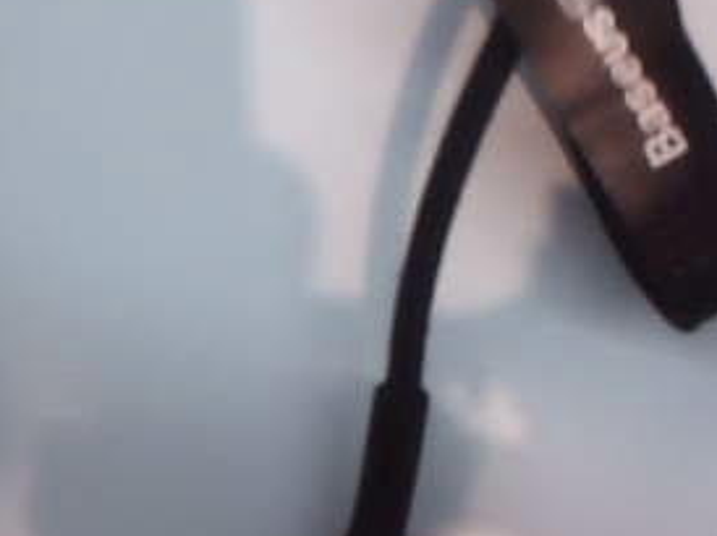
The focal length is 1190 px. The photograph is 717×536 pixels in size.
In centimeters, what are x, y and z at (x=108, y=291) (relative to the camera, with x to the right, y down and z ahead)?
(-2.8, 0.3, 13.1)

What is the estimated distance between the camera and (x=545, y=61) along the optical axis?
0.100 meters

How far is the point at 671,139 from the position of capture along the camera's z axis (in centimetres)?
10.3

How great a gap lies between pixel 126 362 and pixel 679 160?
0.064 meters

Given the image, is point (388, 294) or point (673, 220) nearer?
point (673, 220)

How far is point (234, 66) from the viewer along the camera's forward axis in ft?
0.403

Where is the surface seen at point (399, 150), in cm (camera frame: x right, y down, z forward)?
(0.4, -1.2, 12.3)

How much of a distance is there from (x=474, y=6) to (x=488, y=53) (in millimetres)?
14

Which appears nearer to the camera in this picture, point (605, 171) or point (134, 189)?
point (605, 171)

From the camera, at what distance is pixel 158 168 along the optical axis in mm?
127

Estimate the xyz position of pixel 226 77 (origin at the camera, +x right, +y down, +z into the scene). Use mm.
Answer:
(-14, -20, 123)

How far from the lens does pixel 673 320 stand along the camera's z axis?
4.42 inches

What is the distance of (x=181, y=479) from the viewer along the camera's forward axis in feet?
0.444

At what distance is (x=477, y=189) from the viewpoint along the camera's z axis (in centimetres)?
12.4

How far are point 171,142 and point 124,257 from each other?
14 millimetres

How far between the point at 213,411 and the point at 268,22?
43mm

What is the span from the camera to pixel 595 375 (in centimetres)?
12.7

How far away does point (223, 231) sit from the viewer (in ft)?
0.418

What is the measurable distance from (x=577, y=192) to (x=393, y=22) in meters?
0.025

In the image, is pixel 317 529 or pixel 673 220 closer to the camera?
pixel 673 220

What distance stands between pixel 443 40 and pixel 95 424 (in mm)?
58
